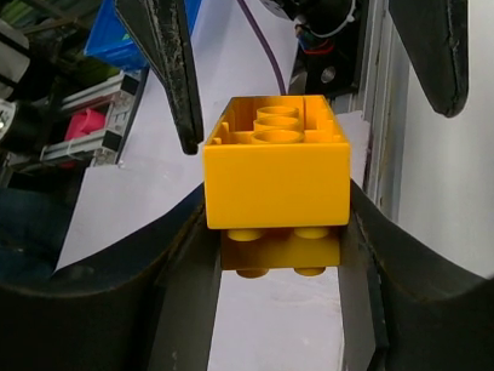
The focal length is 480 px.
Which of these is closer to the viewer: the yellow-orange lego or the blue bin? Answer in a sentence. That would be the yellow-orange lego.
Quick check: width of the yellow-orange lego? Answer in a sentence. It's about 1.2 inches across.
